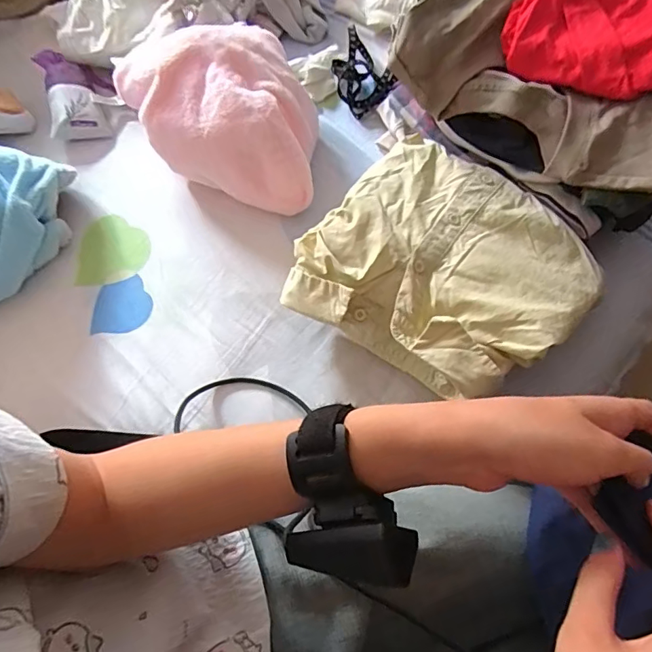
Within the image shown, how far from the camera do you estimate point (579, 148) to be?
1.544ft

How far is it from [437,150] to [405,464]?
415 millimetres

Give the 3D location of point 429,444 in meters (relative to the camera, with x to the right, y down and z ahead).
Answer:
(0.049, 0.057, 0.232)

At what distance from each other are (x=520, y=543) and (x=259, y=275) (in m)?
0.375

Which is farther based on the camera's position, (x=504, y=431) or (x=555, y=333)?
(x=555, y=333)

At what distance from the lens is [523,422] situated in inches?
8.64

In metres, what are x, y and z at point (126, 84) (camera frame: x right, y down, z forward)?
(-0.212, -0.258, 0.579)

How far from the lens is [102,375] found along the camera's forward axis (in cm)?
52.1

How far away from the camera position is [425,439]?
232 mm

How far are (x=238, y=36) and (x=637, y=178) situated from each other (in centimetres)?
44.1

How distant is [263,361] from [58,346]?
0.678ft

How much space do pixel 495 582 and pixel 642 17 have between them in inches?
20.96

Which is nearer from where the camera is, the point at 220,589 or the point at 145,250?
the point at 220,589

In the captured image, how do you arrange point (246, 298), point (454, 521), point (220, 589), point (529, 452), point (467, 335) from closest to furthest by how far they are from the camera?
point (529, 452) < point (220, 589) < point (454, 521) < point (467, 335) < point (246, 298)

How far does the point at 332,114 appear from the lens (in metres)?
0.680

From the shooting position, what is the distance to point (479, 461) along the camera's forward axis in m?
0.227

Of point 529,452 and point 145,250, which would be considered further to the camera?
point 145,250

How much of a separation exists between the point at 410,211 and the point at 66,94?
0.454 meters

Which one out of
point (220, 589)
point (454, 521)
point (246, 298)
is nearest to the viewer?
point (220, 589)

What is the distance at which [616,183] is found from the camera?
1.518 ft

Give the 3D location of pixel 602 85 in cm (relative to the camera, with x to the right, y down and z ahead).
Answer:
(25.9, -22.4, 46.1)

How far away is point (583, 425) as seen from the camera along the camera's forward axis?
0.223m

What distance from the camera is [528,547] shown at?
0.391 metres
